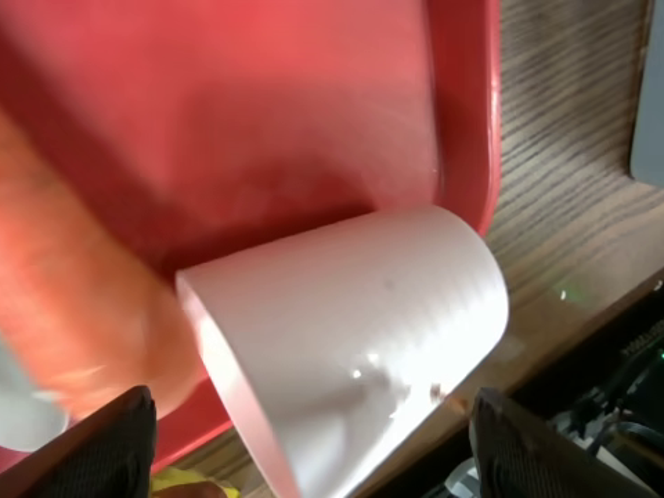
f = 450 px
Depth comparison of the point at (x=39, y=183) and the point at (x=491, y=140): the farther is the point at (x=491, y=140).
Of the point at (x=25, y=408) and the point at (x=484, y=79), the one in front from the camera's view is the point at (x=25, y=408).
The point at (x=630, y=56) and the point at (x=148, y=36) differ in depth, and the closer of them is the point at (x=148, y=36).
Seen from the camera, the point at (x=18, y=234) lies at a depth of 9.0 cm.
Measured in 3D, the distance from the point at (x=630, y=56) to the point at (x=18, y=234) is 23.3 cm.
